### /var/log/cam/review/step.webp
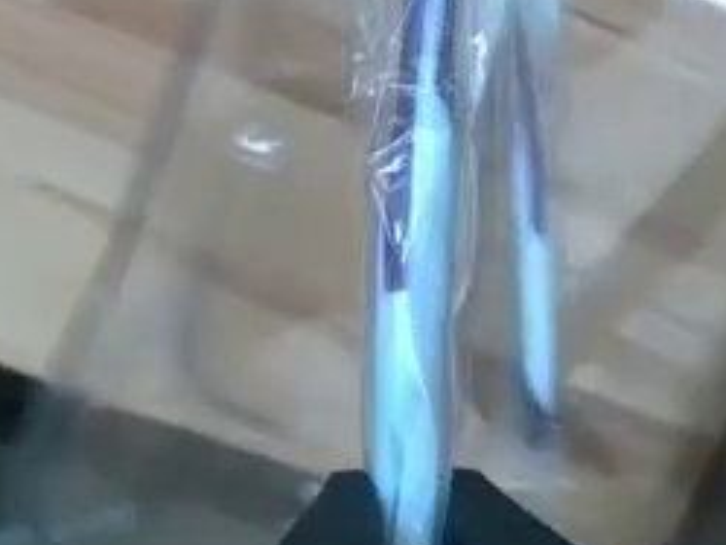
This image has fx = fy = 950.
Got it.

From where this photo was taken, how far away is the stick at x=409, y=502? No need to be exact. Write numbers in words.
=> Nine centimetres.
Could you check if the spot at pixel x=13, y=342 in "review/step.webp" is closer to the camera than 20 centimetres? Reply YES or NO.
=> NO.
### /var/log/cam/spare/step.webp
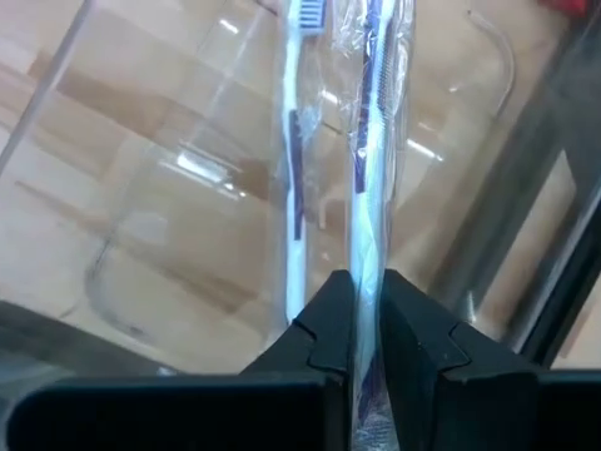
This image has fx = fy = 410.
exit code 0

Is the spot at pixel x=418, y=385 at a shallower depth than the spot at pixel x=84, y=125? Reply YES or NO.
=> YES.
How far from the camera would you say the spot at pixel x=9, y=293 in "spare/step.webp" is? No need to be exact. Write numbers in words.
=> Twenty centimetres.
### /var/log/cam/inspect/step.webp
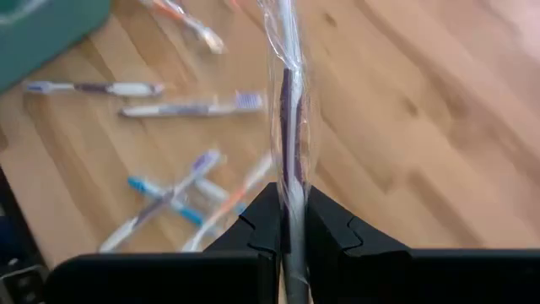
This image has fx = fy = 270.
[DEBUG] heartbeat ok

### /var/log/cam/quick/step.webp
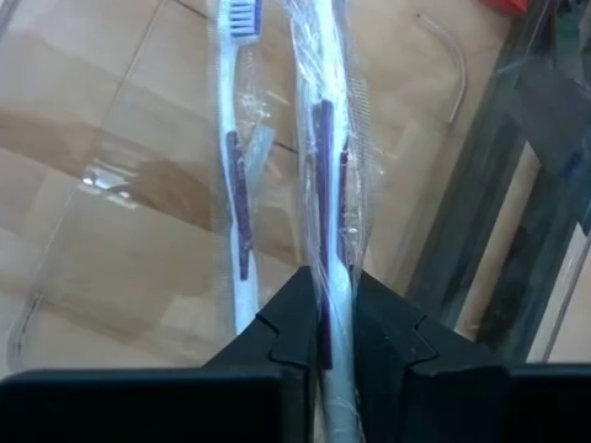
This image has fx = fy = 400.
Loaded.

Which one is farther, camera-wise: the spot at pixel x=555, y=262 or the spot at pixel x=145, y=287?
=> The spot at pixel x=555, y=262.
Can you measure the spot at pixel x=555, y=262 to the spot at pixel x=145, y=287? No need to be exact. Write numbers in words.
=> Twenty centimetres.
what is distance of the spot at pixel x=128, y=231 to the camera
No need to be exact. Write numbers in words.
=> Sixteen centimetres.
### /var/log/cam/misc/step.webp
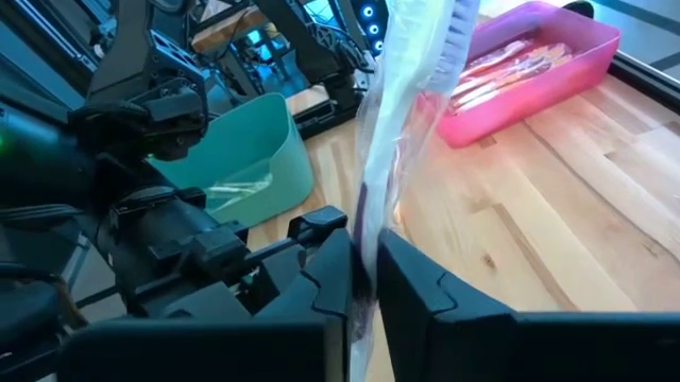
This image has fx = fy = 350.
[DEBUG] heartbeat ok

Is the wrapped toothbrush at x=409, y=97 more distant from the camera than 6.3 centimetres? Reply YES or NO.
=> YES.
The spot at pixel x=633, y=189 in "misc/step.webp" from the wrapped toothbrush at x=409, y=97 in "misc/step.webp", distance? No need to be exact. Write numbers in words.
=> Forty-one centimetres.
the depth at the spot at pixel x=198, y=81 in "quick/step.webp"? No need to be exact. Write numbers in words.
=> Sixteen centimetres.
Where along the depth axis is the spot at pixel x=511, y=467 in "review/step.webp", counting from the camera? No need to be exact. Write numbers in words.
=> Twenty-seven centimetres.
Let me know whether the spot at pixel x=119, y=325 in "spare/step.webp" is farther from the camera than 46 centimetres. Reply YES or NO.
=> NO.
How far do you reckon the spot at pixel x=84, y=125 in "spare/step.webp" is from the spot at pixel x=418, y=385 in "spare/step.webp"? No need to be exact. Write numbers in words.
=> Eighteen centimetres.
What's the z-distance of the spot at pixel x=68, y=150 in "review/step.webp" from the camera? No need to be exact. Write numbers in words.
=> Twenty-five centimetres.
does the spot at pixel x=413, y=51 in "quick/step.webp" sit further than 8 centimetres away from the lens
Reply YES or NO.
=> YES.
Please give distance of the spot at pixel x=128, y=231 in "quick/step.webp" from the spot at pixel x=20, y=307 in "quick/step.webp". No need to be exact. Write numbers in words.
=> Five centimetres.
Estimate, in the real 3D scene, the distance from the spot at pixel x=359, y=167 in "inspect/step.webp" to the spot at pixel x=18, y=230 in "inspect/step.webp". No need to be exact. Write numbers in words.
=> Forty-one centimetres.
